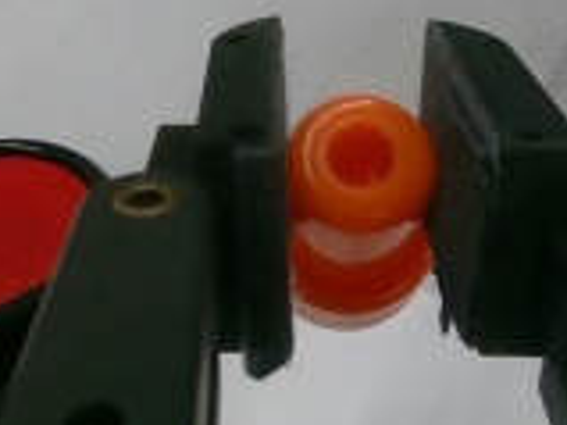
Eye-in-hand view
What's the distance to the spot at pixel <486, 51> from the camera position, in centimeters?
10.3 cm

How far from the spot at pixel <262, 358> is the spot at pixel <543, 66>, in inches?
9.0 in

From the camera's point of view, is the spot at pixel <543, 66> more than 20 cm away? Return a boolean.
true

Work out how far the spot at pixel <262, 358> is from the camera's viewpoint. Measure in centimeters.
9.1 cm

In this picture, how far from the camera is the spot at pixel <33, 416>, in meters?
0.054 m

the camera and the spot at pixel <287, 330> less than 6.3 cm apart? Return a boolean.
false

